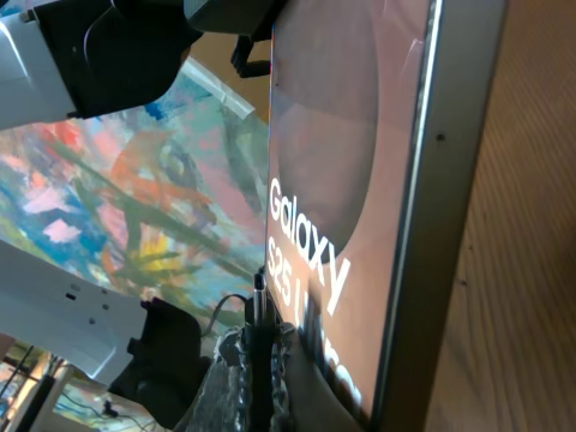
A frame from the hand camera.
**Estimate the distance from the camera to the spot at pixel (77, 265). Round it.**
131 cm

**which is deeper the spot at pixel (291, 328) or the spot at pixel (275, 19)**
the spot at pixel (275, 19)

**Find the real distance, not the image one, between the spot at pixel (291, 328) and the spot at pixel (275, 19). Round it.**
10 cm

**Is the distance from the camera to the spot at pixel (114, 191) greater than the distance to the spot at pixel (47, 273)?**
yes

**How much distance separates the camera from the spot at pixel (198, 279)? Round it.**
128 cm

